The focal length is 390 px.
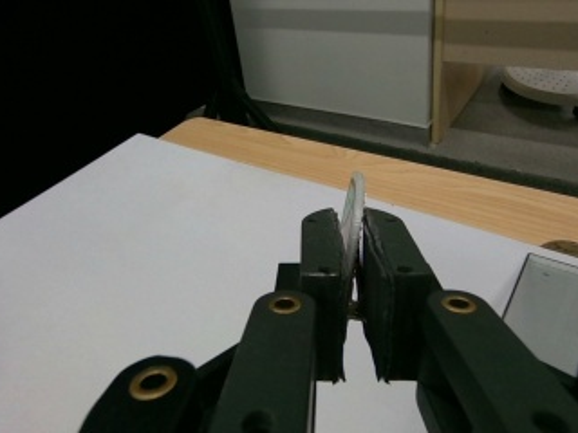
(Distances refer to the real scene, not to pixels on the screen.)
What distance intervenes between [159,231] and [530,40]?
123.2cm

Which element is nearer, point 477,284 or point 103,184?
point 477,284

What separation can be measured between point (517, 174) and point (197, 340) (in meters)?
1.305

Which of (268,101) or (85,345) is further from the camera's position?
(268,101)

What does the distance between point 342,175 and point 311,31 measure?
119.8 cm

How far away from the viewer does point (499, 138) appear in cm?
144.3

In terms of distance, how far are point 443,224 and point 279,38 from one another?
1.417m

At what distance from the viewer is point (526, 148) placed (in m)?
1.362

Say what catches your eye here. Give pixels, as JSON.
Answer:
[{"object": "thin translucent flat strip", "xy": [353, 199]}]

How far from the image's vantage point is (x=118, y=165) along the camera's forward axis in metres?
0.518

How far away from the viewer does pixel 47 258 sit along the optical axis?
15.69 inches

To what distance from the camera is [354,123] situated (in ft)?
5.252

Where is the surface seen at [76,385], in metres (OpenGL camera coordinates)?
(-0.149, -0.119, -0.284)

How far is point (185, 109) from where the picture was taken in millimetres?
1350

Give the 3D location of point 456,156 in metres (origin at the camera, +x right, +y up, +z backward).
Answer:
(0.616, 0.223, -1.405)

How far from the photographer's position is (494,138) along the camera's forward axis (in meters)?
1.450

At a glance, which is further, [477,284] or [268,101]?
[268,101]

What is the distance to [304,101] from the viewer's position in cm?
167.8
